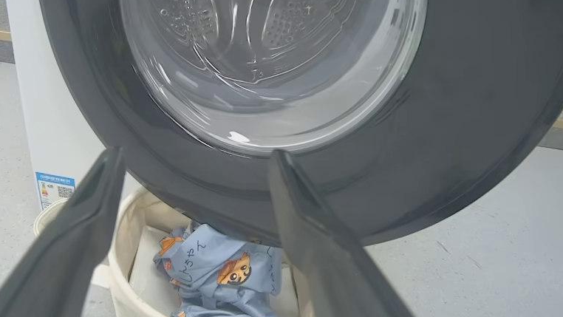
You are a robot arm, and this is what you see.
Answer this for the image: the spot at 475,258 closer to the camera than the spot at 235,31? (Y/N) N.
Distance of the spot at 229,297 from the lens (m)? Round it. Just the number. 0.45
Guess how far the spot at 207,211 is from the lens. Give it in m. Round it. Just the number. 0.45
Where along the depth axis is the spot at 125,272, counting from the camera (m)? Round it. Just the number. 0.47
